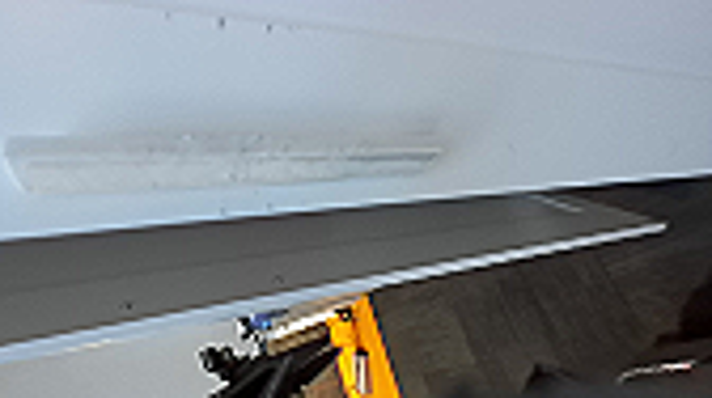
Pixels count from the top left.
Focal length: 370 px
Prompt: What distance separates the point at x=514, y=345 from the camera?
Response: 1.23 metres

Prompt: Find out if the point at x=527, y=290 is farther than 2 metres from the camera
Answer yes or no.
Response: No

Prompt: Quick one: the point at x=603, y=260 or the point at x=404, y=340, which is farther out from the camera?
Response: The point at x=404, y=340

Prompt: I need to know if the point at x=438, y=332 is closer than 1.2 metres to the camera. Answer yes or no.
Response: No

